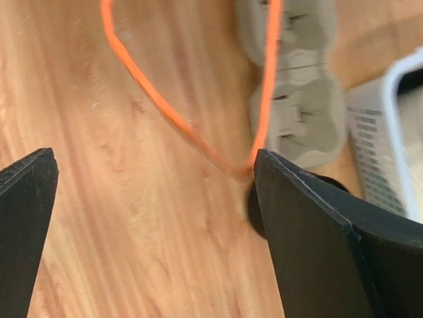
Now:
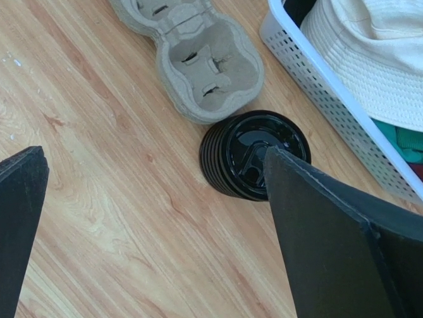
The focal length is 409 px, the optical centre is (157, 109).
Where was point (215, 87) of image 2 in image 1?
[291, 134]
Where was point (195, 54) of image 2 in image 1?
[284, 97]
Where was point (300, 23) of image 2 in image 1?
hidden
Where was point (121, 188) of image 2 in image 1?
[170, 192]
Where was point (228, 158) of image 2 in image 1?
hidden
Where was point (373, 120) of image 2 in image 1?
hidden
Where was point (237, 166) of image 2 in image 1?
hidden
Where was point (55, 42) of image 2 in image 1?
[167, 30]
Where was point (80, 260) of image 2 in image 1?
[110, 244]
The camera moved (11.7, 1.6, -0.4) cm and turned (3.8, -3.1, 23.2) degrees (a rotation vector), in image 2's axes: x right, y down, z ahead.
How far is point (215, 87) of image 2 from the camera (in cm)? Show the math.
Match in image 1: (291, 134)
Lens distortion: small
Without the rotation = (291, 134) rotated by (-3.8, 3.1, -23.2) degrees = (320, 101)
Disparity in x = 320 − 215 = 105 px
Pixels from centre = 320 − 157 = 163 px
Depth = (focal length × move right − pixels from centre × move ahead) ÷ disparity = (409 × 11.7 − 163 × (-0.4)) ÷ 105 = (4785.3 − (-65.2)) ÷ 105 = 4850.5 ÷ 105 = 46.2 cm
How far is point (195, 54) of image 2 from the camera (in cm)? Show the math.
Match in image 1: (284, 97)
Lens distortion: small
Without the rotation = (284, 97) rotated by (-3.8, 3.1, -23.2) degrees = (298, 69)
Disparity in x = 298 − 195 = 103 px
Pixels from centre = 298 − 157 = 141 px
Depth = (focal length × move right − pixels from centre × move ahead) ÷ disparity = (409 × 11.7 − 141 × (-0.4)) ÷ 103 = (4785.3 − (-56.4)) ÷ 103 = 4841.7 ÷ 103 = 47.0 cm
